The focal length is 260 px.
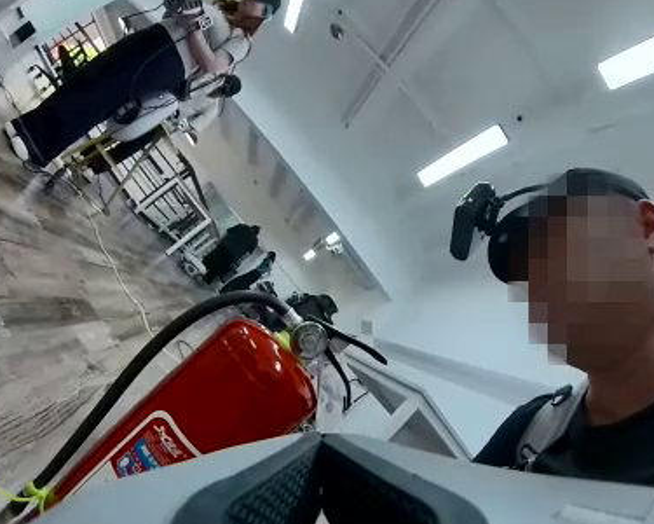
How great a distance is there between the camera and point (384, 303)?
14.199 feet

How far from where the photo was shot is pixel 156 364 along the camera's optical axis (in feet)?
2.593

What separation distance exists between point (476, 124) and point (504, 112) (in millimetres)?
350

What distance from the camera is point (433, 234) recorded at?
3.905 metres

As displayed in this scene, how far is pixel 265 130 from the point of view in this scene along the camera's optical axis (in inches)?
148.08

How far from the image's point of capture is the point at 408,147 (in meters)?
3.464

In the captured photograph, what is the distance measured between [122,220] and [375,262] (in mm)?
3233

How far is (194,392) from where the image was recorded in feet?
0.595

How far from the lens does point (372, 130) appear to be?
3.770 metres

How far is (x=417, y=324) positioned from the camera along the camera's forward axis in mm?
3112

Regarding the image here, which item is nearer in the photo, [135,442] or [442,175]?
[135,442]

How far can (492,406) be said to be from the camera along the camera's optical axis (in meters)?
1.609

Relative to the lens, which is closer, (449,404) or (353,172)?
(449,404)

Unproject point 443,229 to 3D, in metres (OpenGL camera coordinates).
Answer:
(1.667, 0.491, -3.668)

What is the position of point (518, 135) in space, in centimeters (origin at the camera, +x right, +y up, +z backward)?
(188.2, 130.9, -224.7)

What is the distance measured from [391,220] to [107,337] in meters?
4.109

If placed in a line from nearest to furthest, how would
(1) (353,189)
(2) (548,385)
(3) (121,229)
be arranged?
1. (2) (548,385)
2. (3) (121,229)
3. (1) (353,189)

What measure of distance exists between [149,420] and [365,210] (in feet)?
13.532

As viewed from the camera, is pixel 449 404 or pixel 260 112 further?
pixel 260 112

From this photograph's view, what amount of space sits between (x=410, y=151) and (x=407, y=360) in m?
2.717

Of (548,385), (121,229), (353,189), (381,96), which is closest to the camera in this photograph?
(548,385)

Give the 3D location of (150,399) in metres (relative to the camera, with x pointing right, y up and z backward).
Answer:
(-0.150, -0.112, -0.177)

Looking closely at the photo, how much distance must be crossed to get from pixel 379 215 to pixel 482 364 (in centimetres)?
281.1
